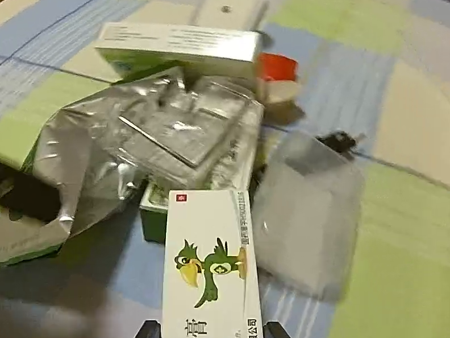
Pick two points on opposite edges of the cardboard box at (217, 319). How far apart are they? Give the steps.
Physical size ≈ 3.2 cm
Opposite edges: (162, 319), (260, 319)
Apparent size = 260 - 162 = 98 px
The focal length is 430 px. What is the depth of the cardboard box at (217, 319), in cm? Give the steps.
Distance = focal length * physical size / apparent size = 430 * 3.2 / 98 = 14.0 cm
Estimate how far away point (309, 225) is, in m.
0.265
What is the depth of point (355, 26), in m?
0.440
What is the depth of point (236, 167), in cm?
25.1
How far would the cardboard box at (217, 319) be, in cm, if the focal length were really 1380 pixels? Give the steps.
Distance = focal length * physical size / apparent size = 1380 * 3.2 / 98 = 45.1 cm
